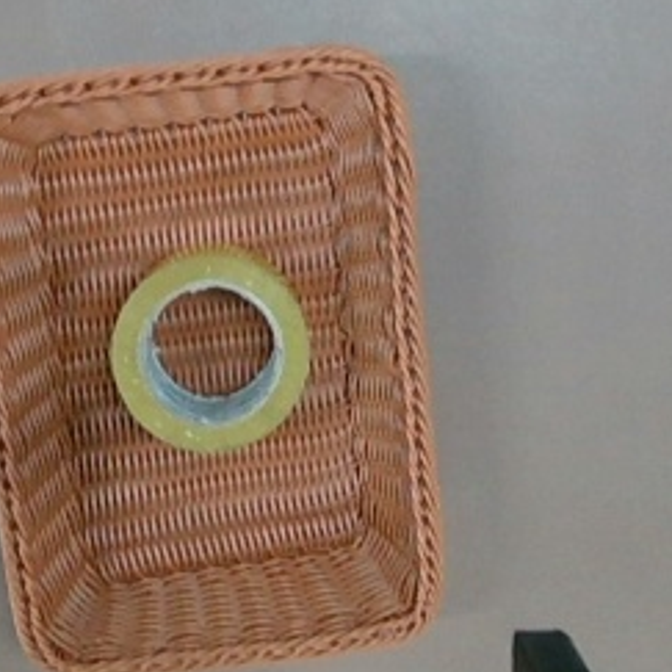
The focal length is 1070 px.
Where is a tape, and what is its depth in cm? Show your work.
Pixel: (211, 424)
Opposite edges: (210, 250), (210, 452)
Span in pixels = 452 − 250 = 202 px
Physical span ≈ 11.7 cm
Depth = focal length × physical span ÷ span in pixels = 1070 × 11.7 ÷ 202 = 62.0 cm
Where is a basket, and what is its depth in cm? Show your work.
Pixel: (161, 557)
Opposite edges: (167, 66), (241, 662)
Span in pixels = √((241 − 167)² + (662 − 66)²) = 601 px
Physical span ≈ 34.3 cm
Depth = focal length × physical span ÷ span in pixels = 1070 × 34.3 ÷ 601 = 61.1 cm
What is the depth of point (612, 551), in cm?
66.9
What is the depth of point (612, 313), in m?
0.646
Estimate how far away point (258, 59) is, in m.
0.565
